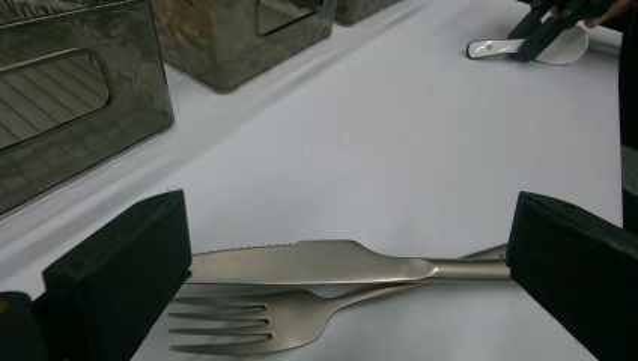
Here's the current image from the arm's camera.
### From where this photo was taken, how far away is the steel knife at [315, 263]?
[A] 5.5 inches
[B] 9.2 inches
[A] 5.5 inches

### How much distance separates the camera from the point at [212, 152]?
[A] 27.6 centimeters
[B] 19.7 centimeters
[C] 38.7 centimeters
[B] 19.7 centimeters

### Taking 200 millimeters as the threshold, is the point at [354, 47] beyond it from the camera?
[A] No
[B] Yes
[B] Yes

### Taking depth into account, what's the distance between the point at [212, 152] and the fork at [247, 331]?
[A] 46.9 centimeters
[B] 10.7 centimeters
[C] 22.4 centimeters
[B] 10.7 centimeters

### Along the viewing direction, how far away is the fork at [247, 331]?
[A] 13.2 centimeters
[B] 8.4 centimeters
[A] 13.2 centimeters

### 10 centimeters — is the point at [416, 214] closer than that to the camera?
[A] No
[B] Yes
[A] No

